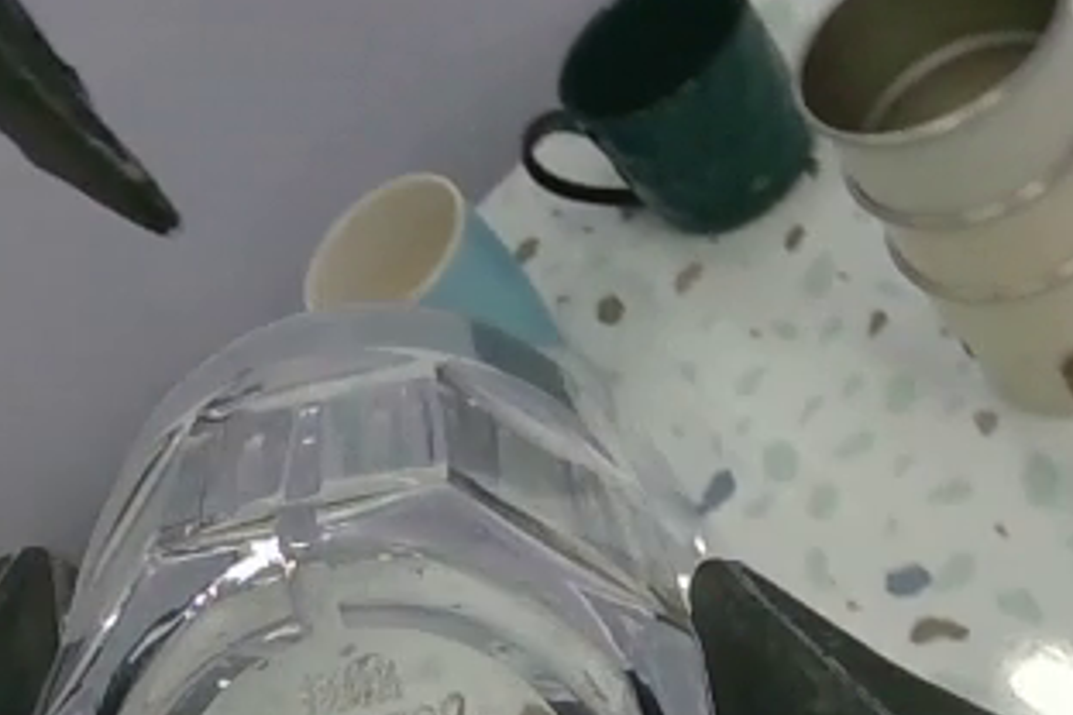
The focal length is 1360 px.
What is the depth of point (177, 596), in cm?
11.6
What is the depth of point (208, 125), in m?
0.689
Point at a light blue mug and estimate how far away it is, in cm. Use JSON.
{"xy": [407, 245], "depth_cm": 60.8}
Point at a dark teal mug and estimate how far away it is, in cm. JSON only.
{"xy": [682, 115], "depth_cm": 54.5}
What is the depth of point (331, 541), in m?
0.113
